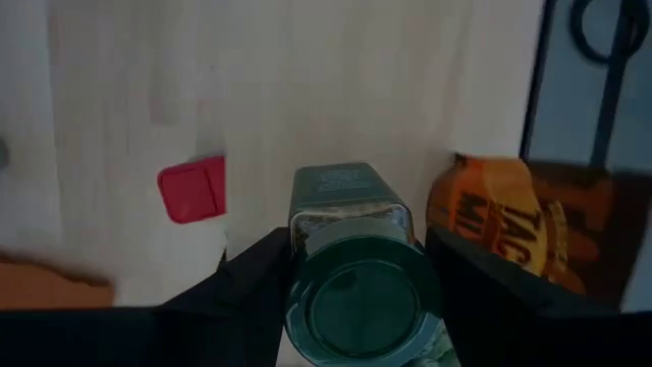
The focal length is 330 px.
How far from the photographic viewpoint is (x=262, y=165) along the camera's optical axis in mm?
201

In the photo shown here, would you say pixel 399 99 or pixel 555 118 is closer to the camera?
pixel 399 99

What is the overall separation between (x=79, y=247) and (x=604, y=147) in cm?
164.5

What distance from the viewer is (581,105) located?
1232 millimetres

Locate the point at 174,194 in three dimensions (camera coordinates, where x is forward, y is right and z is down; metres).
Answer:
(0.260, -0.122, 0.008)

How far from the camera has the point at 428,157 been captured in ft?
0.70

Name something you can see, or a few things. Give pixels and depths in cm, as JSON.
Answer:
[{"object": "orange packet", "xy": [500, 229], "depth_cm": 15.5}, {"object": "green-lidded jar", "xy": [359, 285], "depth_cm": 8.6}]

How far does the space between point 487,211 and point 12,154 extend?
408mm

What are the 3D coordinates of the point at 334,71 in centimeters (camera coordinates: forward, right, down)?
(19.7, 0.3, -6.7)

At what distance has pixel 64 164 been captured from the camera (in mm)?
318

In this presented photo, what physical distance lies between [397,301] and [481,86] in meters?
0.17

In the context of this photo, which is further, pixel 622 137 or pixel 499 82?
pixel 622 137

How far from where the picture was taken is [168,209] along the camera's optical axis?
0.26 metres

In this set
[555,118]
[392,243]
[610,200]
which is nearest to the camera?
[392,243]

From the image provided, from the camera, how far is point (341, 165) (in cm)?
16.1

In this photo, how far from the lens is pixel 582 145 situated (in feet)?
4.14

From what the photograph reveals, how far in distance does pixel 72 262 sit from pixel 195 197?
0.19 meters

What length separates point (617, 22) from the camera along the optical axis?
3.905 feet
